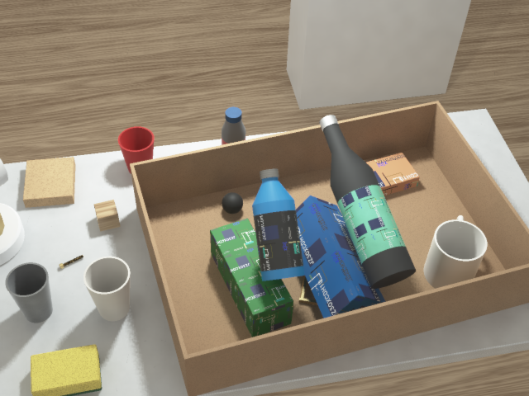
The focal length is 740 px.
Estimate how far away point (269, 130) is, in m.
2.871
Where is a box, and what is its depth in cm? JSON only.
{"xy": [50, 182], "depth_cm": 139.5}
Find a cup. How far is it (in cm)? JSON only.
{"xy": [108, 280], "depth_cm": 123.0}
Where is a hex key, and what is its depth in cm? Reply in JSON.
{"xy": [303, 294], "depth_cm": 126.2}
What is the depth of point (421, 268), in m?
1.313
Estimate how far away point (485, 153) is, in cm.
151.3
